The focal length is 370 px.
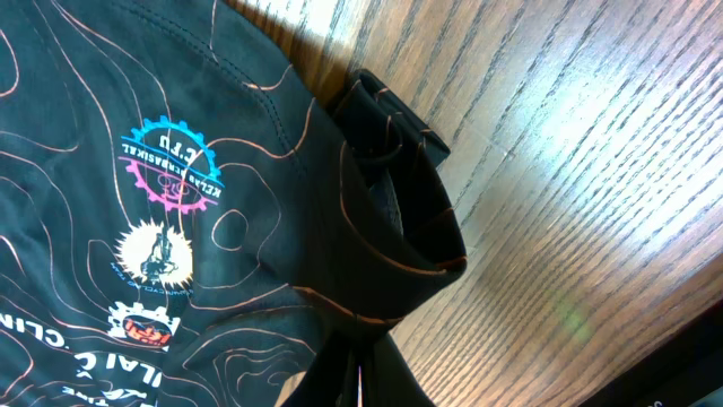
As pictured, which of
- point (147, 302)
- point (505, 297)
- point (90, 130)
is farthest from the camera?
point (147, 302)

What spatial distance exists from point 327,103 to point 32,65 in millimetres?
110

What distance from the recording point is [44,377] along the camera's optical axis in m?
0.23

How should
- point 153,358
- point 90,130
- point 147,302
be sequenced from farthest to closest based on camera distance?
point 153,358
point 147,302
point 90,130

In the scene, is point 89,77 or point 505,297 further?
point 505,297

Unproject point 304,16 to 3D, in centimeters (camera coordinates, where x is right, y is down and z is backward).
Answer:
(-1.7, -6.0, -11.7)

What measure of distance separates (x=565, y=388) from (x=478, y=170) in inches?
5.35

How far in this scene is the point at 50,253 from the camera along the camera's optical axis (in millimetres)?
179

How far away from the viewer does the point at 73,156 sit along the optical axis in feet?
0.50

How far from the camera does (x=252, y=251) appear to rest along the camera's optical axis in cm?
16.4

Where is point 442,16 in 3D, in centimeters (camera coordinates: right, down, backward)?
(2.6, -5.7, -11.3)

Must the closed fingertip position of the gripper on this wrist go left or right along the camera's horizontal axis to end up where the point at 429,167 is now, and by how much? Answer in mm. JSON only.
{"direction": "right", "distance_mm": 25}

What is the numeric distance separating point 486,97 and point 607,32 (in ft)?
0.13

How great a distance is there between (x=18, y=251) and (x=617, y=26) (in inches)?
10.55

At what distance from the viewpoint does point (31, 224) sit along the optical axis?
0.564 feet

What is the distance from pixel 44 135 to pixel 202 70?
0.08m

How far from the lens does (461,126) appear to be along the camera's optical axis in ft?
0.42

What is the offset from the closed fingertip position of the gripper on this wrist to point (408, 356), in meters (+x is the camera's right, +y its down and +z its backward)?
(0.027, 0.046, -0.097)

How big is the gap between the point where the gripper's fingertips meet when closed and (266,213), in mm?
77

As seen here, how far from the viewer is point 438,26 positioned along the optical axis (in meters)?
0.11

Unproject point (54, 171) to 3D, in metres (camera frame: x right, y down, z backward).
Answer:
(-0.130, -0.013, -0.156)

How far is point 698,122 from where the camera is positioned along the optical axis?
4.74 inches

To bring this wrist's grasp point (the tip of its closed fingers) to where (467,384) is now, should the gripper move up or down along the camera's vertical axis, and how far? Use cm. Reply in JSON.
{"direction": "down", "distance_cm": 6.5}

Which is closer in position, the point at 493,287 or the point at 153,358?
the point at 493,287

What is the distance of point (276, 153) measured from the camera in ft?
0.46

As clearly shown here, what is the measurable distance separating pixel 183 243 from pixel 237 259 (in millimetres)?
27
